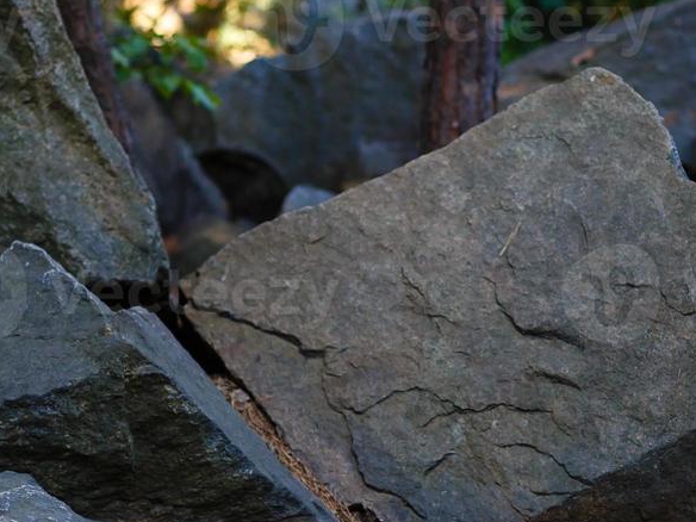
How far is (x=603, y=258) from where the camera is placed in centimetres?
437

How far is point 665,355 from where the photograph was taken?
4.17 metres

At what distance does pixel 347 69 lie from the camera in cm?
1020

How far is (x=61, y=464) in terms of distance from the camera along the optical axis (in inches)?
150

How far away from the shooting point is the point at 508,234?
14.8ft

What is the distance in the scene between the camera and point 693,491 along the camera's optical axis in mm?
4048

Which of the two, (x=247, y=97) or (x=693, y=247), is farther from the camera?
(x=247, y=97)

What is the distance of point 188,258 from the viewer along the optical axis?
8.42 m

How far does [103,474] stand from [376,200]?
1.38m

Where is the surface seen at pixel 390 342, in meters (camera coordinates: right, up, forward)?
(0.13, -0.25, 4.46)

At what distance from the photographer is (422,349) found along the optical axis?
174 inches

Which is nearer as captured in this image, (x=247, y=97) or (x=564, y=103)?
(x=564, y=103)

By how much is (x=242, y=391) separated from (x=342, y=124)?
5.73m

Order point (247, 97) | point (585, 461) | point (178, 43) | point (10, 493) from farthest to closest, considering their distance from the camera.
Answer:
point (247, 97)
point (178, 43)
point (585, 461)
point (10, 493)

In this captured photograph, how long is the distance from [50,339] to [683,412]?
1.77m

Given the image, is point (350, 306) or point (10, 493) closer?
point (10, 493)

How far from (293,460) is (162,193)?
5.48 m

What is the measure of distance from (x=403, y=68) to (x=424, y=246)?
5755 mm

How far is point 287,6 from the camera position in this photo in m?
12.8

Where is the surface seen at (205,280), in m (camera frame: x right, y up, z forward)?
(-0.47, -0.07, 4.81)

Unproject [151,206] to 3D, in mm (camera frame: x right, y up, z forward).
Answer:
(-689, 189, 5097)

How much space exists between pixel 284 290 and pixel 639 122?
1253mm

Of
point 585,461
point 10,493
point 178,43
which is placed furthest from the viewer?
point 178,43
